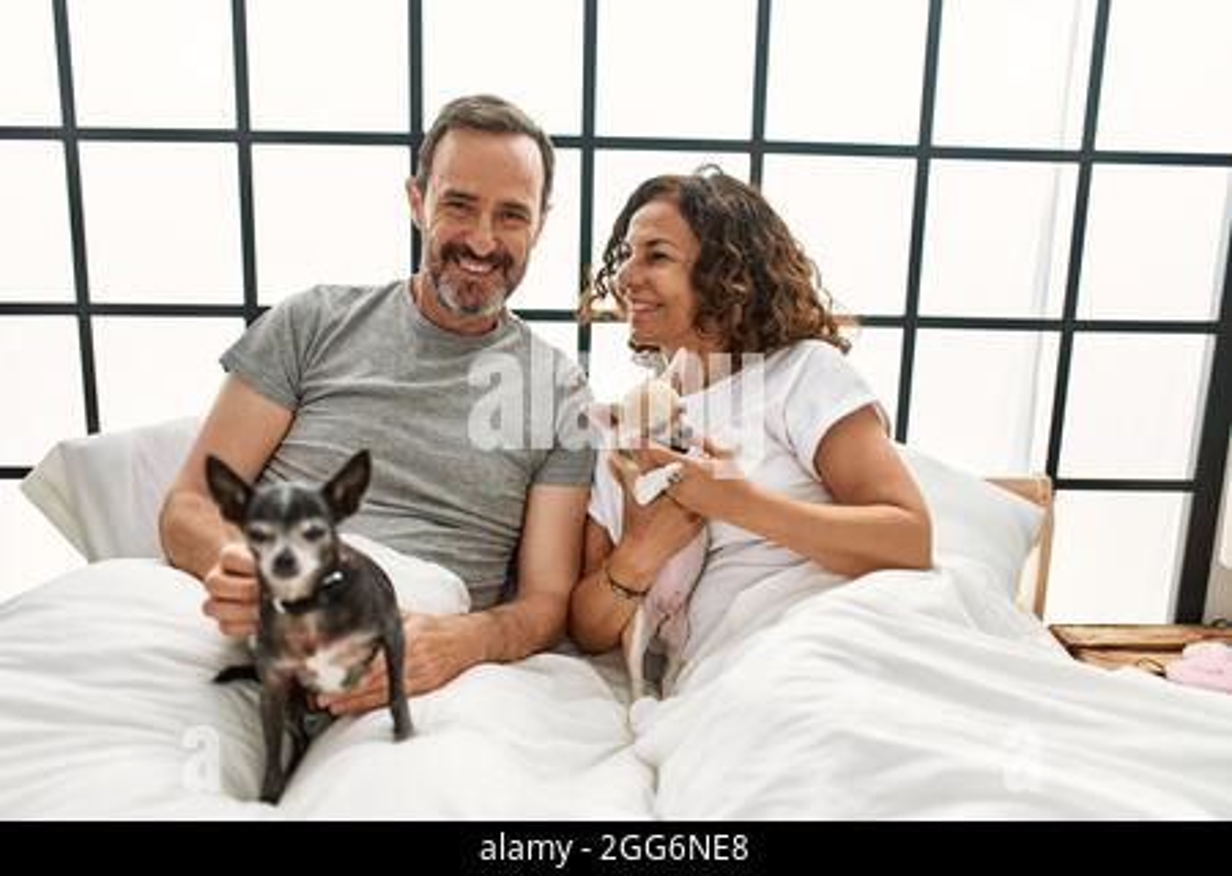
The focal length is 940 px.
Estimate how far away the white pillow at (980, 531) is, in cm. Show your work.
Endpoints: (900, 452), (1041, 523)
Physical size ≈ 25.7 cm
Size in the image = √((1041 − 900)² + (523 − 452)²) = 158 px
Distance from the camera = focal length × physical size / size in the image = 940 × 25.7 / 158 = 152.9 cm
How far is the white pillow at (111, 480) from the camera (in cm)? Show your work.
Endpoints: (22, 489), (201, 419)
Physical size ≈ 30.3 cm
Size in the image = √((201 − 22)² + (489 − 419)²) = 192 px
Distance from the camera = focal length × physical size / size in the image = 940 × 30.3 / 192 = 148.3 cm
